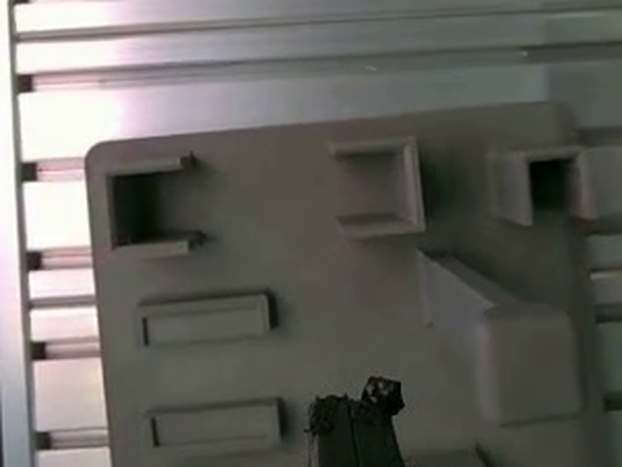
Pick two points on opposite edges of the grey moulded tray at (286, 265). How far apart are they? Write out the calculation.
Physical size: about 21.6 cm
Edges: (103, 341), (590, 296)
Apparent size = sqrt((590 - 103)^2 + (341 - 296)^2) = 489 px
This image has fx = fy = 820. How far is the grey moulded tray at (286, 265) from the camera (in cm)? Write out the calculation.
Distance = focal length * physical size / apparent size = 820 * 21.6 / 489 = 36.2 cm
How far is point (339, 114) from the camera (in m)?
0.367
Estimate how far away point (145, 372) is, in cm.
35.6
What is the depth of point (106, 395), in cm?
35.6
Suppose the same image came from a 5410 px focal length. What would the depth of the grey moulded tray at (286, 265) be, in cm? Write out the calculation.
Distance = focal length * physical size / apparent size = 5410 * 21.6 / 489 = 239.0 cm
